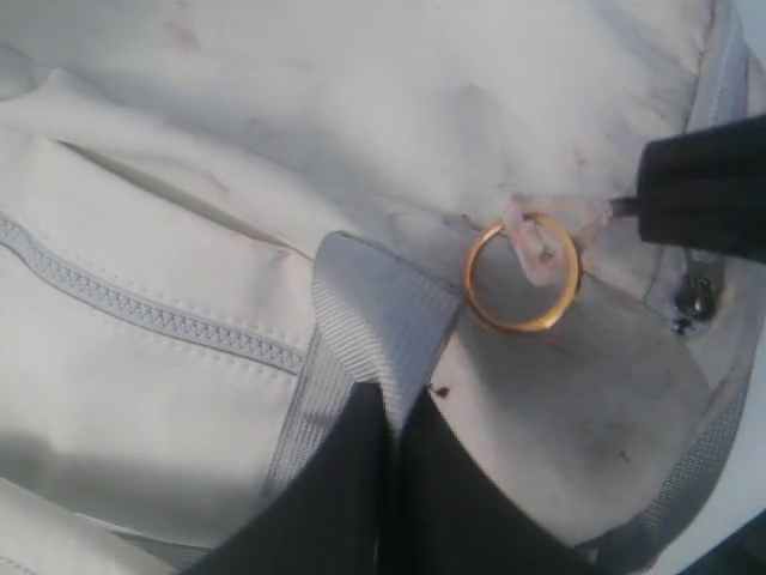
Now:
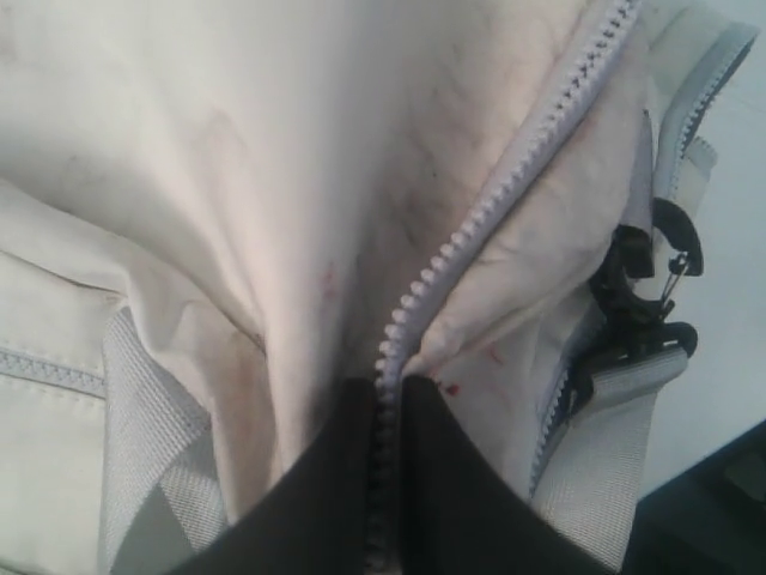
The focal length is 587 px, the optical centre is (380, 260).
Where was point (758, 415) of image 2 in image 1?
out of view
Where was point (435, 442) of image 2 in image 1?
on the gripper
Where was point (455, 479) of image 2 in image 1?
on the gripper
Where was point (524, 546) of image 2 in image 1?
on the gripper
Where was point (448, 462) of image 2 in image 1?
on the gripper
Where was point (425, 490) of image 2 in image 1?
on the gripper
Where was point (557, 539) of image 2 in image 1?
on the gripper
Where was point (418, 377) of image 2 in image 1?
moved
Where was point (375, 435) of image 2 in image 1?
on the gripper
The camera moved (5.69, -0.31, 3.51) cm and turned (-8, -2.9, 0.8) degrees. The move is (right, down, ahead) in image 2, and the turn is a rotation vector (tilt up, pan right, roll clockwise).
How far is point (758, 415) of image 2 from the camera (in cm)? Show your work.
Match in image 1: out of view, so can't triangulate
Estimated depth ≈ 33.2 cm
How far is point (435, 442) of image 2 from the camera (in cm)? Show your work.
Match in image 1: it moves with the camera, so can't triangulate
Estimated depth ≈ 9.1 cm
